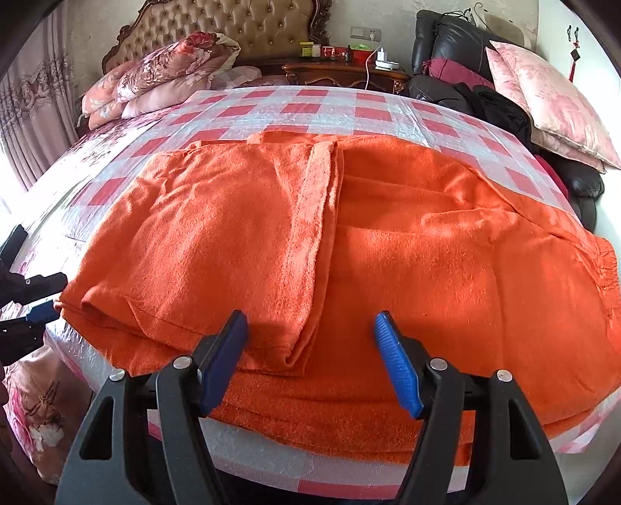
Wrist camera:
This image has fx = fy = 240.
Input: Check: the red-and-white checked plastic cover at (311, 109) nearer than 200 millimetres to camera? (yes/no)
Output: no
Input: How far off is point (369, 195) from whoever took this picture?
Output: 174 millimetres
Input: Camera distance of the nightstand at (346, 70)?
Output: 804 millimetres
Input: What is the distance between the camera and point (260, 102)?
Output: 363 millimetres
